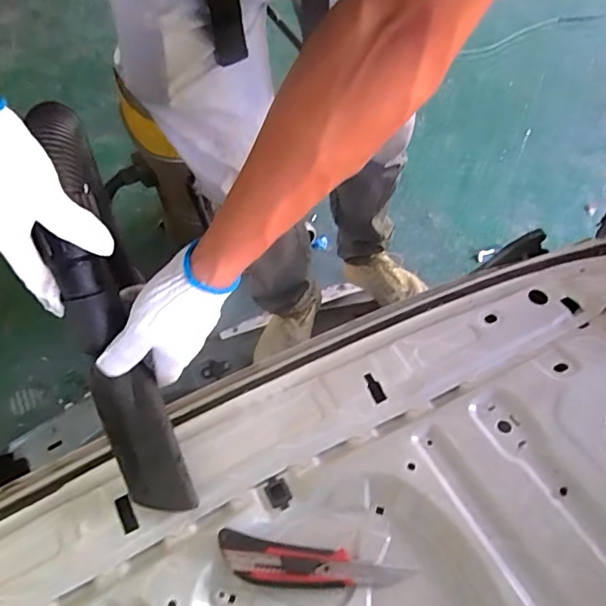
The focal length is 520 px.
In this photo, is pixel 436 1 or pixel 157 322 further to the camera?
pixel 157 322

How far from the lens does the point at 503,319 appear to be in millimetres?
640

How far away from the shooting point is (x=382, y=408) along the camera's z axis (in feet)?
1.934

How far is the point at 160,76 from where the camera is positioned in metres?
0.551

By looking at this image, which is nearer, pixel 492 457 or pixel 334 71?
pixel 334 71

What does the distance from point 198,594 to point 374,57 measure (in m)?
0.481

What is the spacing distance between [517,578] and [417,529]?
9.5 centimetres

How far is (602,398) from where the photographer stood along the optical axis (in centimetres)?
54.1

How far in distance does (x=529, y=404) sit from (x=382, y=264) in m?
0.548

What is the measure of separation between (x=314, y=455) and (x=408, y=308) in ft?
0.721

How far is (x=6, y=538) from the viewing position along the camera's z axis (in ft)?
1.730

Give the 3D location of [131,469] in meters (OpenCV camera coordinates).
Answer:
(-0.170, 0.165, 0.515)

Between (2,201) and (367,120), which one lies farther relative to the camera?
(2,201)

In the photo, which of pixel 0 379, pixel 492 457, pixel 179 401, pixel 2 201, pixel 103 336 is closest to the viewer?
pixel 2 201

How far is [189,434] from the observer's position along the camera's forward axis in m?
0.578

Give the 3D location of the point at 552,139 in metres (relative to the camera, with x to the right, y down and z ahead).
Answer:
(1.206, -0.787, 2.503)

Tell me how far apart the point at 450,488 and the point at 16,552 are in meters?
0.439

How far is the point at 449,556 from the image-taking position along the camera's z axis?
488 mm

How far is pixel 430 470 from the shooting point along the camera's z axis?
53.1 cm

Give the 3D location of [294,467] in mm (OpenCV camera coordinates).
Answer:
(-9, 179, 560)

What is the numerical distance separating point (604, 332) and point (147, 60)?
59.2 cm

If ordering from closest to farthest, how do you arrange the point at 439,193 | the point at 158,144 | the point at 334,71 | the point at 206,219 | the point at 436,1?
the point at 436,1 < the point at 334,71 < the point at 158,144 < the point at 206,219 < the point at 439,193

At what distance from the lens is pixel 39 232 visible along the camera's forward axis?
433 millimetres
